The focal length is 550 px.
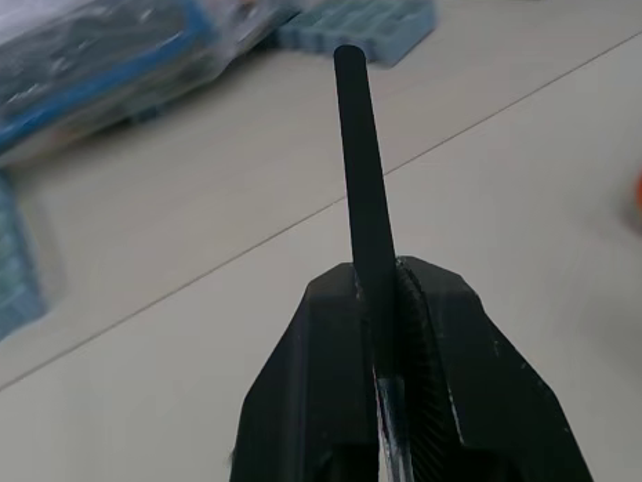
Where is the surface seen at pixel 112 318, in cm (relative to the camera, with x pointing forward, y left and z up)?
(25.7, 9.7, -3.6)

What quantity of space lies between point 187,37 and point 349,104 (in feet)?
0.887

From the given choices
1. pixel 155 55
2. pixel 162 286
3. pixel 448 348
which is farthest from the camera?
pixel 155 55

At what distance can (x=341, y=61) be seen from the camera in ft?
0.399

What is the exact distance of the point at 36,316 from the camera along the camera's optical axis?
0.270 m

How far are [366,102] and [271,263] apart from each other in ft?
0.499

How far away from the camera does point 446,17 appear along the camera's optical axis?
392 millimetres

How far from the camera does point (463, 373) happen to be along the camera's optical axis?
0.065 meters

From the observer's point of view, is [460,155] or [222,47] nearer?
[460,155]

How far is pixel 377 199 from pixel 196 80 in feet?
0.983

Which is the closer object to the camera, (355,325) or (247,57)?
(355,325)

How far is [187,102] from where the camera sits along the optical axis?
39.4 centimetres

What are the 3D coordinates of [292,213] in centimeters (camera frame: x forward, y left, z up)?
(27.8, 1.5, 1.4)

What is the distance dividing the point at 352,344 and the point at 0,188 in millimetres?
354

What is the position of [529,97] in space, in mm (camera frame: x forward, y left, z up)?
(301, -117, 81)

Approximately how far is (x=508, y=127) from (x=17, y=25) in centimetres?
30.2

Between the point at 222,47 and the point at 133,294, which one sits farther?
the point at 222,47

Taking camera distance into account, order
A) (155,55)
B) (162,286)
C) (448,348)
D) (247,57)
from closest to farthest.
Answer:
(448,348), (162,286), (155,55), (247,57)

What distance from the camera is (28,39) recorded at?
323mm

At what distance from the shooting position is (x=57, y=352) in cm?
25.0

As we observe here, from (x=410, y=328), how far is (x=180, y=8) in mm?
332

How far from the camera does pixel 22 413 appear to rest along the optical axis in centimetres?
23.0

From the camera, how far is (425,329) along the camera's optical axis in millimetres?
72
